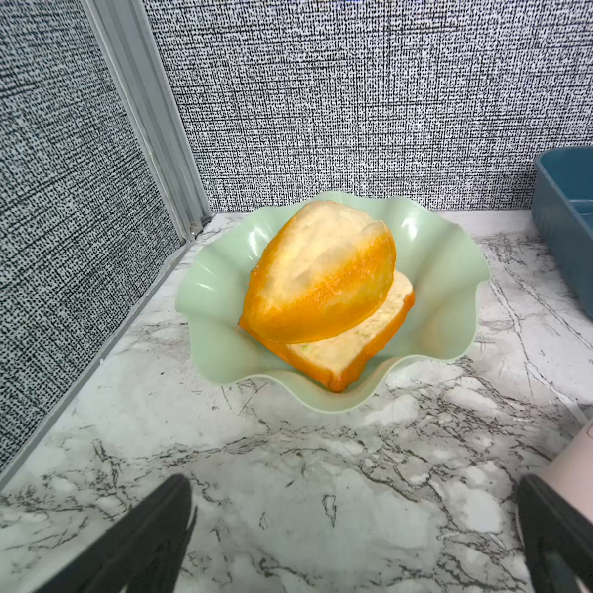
<question>Does reaching the green plate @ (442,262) mean moving the hand left or right?
A: right B: left</question>
<answer>A</answer>
<question>Along the direction of approach, how far does the green plate lie ahead of the tips?
A: 78 millimeters B: 300 millimeters C: 192 millimeters D: 123 millimeters</question>
<answer>C</answer>
